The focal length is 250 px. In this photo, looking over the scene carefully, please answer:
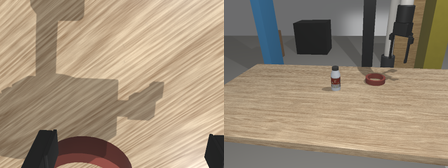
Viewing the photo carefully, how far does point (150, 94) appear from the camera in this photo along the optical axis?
21.4 centimetres

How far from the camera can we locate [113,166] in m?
0.220

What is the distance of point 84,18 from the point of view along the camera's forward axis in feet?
0.622

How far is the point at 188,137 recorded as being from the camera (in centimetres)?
23.1

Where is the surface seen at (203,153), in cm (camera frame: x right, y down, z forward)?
(8.9, 6.7, 23.8)

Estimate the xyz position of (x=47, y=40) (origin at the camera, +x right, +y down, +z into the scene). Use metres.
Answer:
(-0.052, -0.035, 0.199)

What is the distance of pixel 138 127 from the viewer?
0.754ft

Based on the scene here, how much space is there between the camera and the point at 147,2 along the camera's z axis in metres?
0.181

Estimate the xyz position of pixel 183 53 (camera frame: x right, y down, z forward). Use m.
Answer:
(0.057, -0.025, 0.196)

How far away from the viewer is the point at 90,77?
21.1 cm

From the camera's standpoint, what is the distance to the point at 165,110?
0.220 meters

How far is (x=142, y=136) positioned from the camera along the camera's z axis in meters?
0.234
